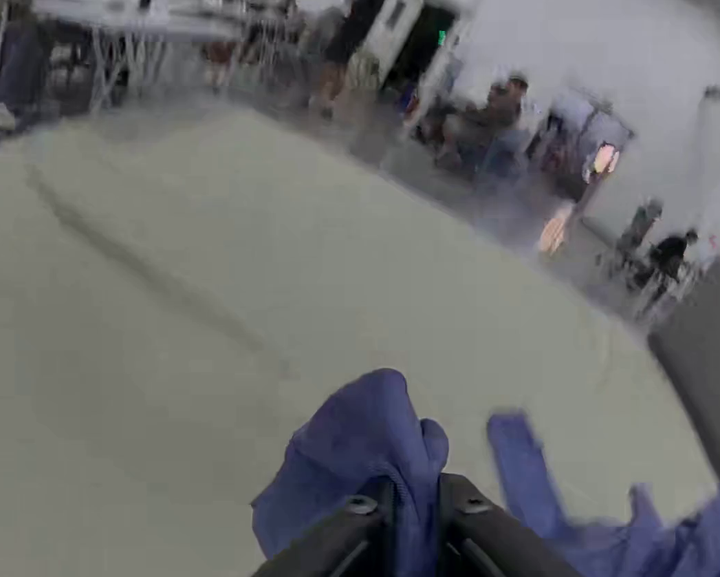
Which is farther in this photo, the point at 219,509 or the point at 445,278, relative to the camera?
the point at 445,278

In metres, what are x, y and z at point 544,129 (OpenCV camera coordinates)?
(3.202, -2.894, 6.082)

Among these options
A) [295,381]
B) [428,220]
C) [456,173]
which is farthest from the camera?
[456,173]

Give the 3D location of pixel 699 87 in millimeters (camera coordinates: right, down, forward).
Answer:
(6088, -3911, 4736)

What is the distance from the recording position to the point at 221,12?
5.482 feet

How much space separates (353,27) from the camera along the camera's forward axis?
3463 millimetres

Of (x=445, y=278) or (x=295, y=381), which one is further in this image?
(x=445, y=278)

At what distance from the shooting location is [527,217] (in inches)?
179.95

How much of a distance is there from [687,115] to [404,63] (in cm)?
540.3

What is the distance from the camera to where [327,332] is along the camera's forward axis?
1.943ft

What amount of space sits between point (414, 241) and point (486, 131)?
11.151 ft

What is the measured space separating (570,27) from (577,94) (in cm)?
122.1

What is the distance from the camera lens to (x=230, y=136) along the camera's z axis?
103.6cm

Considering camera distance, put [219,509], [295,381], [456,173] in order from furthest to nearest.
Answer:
[456,173] > [295,381] > [219,509]

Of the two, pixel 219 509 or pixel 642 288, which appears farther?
pixel 642 288

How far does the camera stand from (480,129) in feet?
12.486

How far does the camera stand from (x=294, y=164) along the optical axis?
1067mm

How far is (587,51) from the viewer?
5.168 metres

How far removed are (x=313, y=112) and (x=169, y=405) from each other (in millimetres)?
3950

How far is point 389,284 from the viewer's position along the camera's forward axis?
0.777m

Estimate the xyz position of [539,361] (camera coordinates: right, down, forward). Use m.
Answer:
(0.401, 0.162, 0.806)

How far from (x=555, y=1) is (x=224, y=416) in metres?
7.473

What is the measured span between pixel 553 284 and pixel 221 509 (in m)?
1.276
